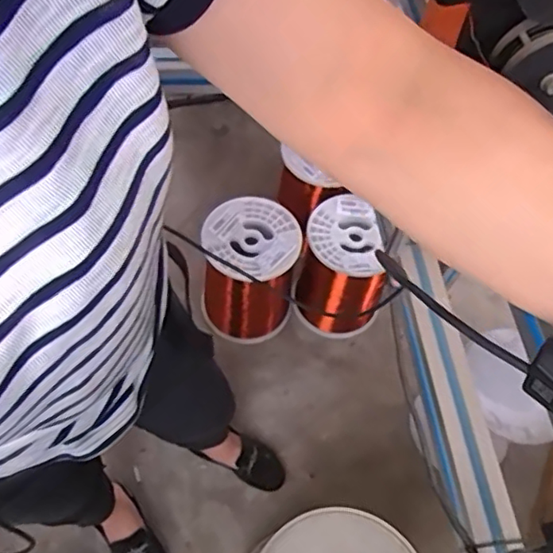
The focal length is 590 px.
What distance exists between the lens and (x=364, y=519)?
0.893 meters

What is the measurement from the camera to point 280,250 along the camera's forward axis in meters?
1.248

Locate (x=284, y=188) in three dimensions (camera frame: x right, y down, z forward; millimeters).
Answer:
(20, -208, 1391)

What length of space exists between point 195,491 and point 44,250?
1134mm

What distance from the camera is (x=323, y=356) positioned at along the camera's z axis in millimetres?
1443

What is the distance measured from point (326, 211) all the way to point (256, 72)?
1063 millimetres

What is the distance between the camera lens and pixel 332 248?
126.3cm

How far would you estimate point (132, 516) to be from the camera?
1.154 m

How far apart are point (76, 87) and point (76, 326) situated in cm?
10.5

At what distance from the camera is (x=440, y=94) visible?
25.6cm

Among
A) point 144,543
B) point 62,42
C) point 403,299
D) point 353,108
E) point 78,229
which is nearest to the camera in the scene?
point 62,42

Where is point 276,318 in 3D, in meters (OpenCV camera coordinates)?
(0.001, 0.104, 1.459)

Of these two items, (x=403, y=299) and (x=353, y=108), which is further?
(x=403, y=299)

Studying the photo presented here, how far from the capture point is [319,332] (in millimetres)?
1479

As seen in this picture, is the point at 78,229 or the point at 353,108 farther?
the point at 353,108

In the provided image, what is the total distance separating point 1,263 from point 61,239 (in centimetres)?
2.5

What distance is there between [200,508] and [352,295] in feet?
2.008

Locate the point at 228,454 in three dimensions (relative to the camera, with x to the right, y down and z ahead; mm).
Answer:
(-101, 375, 1223)

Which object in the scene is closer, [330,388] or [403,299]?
[403,299]

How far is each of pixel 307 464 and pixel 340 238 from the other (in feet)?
1.668

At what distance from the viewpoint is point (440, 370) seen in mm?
564

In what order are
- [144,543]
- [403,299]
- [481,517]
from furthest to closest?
[144,543] → [403,299] → [481,517]

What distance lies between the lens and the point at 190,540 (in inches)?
46.93
